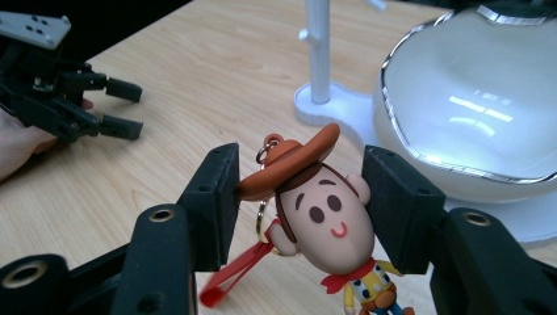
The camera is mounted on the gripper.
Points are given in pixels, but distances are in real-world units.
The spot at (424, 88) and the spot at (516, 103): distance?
About 6.6 centimeters
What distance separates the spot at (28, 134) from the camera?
About 29.0 centimeters
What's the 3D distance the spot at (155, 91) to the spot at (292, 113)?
About 20.1 centimeters
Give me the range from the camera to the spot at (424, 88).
About 23.9 centimeters
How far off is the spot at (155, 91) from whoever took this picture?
About 38.9 centimeters
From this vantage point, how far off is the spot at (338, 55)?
About 37.4 centimeters
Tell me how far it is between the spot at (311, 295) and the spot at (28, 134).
About 31.8 centimeters
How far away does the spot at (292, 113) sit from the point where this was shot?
About 31.7 centimeters
